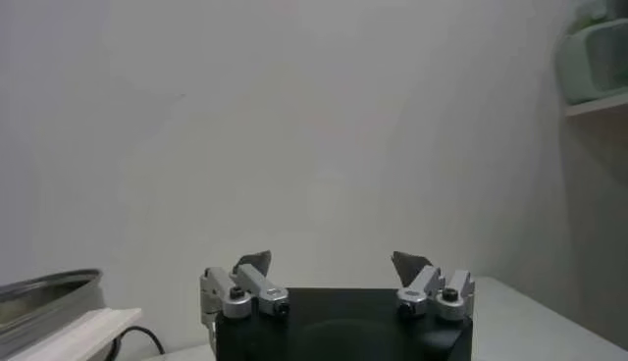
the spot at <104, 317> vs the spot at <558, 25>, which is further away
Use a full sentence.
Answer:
For the spot at <104, 317> versus the spot at <558, 25>, the deeper object is the spot at <558, 25>.
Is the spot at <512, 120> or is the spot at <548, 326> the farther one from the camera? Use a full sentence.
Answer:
In terms of distance to the camera, between the spot at <512, 120> and the spot at <548, 326> the larger belongs to the spot at <512, 120>.
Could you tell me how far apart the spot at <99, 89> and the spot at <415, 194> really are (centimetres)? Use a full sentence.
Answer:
Going straight from the spot at <99, 89> to the spot at <415, 194> covers 62.4 centimeters.
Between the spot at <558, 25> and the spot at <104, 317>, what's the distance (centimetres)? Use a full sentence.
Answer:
The spot at <558, 25> and the spot at <104, 317> are 84.1 centimeters apart.
